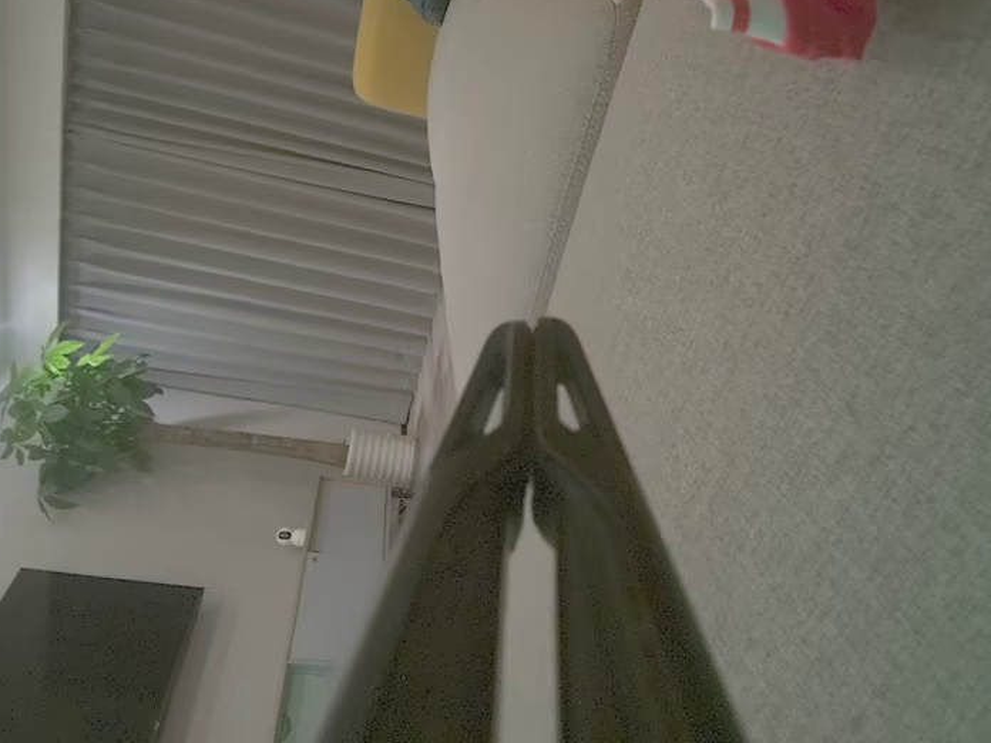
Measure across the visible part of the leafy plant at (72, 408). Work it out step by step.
Real span ≈ 69.1 cm
Opposite edges: (41, 351), (107, 472)
Span in pixels = √((107 - 41)² + (472 - 351)²) = 138 px
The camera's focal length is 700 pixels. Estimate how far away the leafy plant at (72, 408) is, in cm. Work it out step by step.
Depth = focal length × real span / span in pixels = 700 × 69.1 / 138 = 350.5 cm
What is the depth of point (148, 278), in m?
3.98
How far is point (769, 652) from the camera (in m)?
0.18
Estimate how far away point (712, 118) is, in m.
0.26
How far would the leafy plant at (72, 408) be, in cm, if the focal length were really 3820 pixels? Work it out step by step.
Depth = focal length × real span / span in pixels = 3820 × 69.1 / 138 = 1912.8 cm
